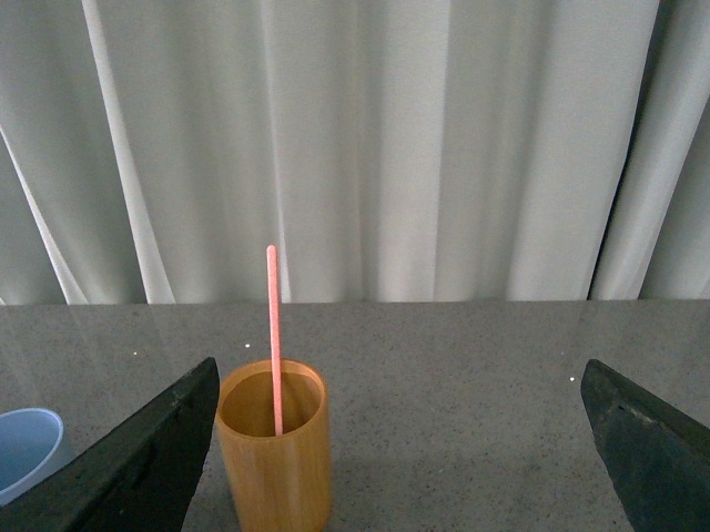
the blue cup @ (36, 448) sideways distance from gripper: 10 inches to the left.
tool tip to the blue cup @ (36, 448) along axis: 6 inches.
the blue cup @ (36, 448) height off gripper centerline, wrist view: 8 inches down.
